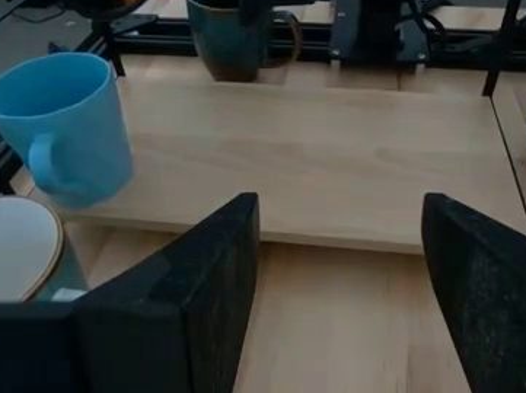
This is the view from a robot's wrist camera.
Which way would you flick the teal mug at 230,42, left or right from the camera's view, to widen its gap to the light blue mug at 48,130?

Right

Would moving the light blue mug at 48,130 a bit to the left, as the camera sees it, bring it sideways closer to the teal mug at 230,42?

No

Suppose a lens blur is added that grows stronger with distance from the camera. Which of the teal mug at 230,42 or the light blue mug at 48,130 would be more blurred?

The teal mug

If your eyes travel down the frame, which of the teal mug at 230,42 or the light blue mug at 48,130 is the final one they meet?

The light blue mug

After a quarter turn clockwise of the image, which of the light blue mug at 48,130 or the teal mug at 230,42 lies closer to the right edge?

The teal mug

